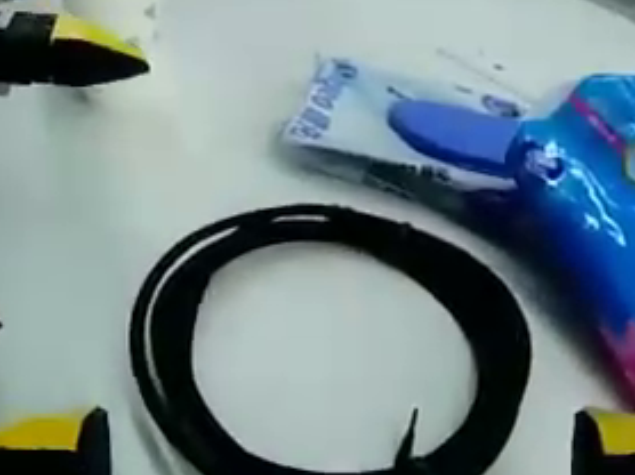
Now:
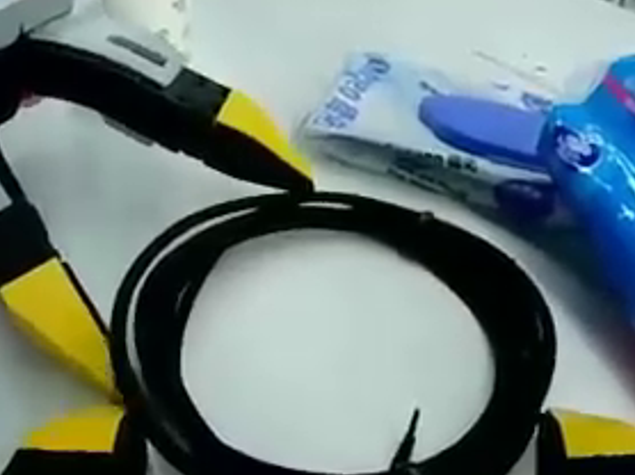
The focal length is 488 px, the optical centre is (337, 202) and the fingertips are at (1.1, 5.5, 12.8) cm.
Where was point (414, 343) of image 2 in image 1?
[399, 345]
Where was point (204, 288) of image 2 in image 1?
[202, 305]
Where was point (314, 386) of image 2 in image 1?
[316, 391]
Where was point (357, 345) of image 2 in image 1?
[350, 351]
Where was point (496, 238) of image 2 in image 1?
[470, 245]
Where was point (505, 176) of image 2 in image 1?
[476, 185]
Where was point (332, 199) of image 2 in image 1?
[311, 212]
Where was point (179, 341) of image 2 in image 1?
[189, 356]
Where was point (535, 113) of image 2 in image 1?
[498, 117]
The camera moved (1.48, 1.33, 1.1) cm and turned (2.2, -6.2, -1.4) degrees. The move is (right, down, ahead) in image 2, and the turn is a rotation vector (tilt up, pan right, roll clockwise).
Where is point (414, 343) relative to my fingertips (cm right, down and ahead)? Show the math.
Same point in image 1: (399, 345)
Lens distortion: small
Corrected for the turn = (399, 345) rotated by (-2.2, 6.2, 1.4) degrees = (451, 371)
Disparity in x = 451 - 414 = 37 px
Pixels from centre = 451 - 337 = 114 px
Depth = (focal length × move right - pixels from centre × move ahead) / disparity = (488 × 1.48 - 114 × 1.1) / 37 = (722.24 - 125.4) / 37 = 596.84 / 37 = 16.1 cm
Right of the camera ≈ 2.7 cm
Down from the camera ≈ 4.8 cm
Offset = (right, down, depth) - fingertips = (2.7, 4.8, 16.1) - (1.1, 5.5, 12.8) = (1.6, -0.7, 3.3) cm
Between the fingers? no
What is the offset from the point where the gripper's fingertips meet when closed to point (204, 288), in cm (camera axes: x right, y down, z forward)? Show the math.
Same point in image 1: (202, 305)
Lens distortion: small
Corrected for the turn = (202, 305) rotated by (-2.2, 6.2, 1.4) degrees = (254, 319)
Disparity in x = 254 - 204 = 50 px
Pixels from centre = 254 - 337 = -83 px
Depth = (focal length × move right - pixels from centre × move ahead) / disparity = (488 × 1.48 - (-83) × 1.1) / 50 = (722.24 - (-91.3)) / 50 = 813.54 / 50 = 16.3 cm
Right of the camera ≈ -4.6 cm
Down from the camera ≈ 3.0 cm
Offset = (right, down, depth) - fingertips = (-4.6, 3.0, 16.3) - (1.1, 5.5, 12.8) = (-5.7, -2.5, 3.5) cm
Between the fingers? no
